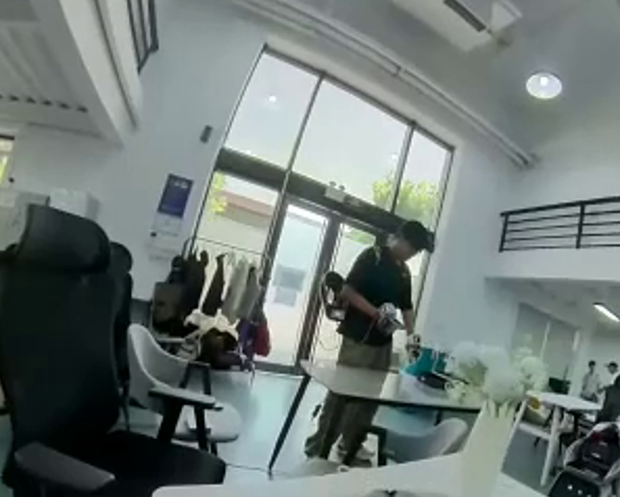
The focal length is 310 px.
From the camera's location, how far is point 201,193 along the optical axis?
378.9 centimetres

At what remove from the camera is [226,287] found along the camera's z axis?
3737 mm

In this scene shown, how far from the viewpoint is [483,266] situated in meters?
4.98

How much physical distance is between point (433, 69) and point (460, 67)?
64.7 centimetres

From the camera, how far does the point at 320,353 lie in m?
4.17

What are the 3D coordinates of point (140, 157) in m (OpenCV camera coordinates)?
(-1.915, -1.081, 3.611)

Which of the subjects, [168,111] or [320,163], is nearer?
[168,111]

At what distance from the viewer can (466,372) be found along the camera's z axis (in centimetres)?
42.8

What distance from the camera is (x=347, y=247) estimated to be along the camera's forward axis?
453.2cm

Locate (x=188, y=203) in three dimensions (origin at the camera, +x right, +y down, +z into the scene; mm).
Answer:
(-1378, -539, 3722)

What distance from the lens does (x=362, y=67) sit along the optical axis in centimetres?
462.3

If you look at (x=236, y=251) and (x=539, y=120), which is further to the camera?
(x=539, y=120)

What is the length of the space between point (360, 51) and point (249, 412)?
4.72 m

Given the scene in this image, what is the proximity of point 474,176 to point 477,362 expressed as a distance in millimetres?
5570

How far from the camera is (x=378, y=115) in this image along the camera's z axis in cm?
496.9

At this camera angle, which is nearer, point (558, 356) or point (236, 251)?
point (236, 251)

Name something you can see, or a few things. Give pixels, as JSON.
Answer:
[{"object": "black office chair", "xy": [69, 408]}]

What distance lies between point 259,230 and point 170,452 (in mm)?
3384
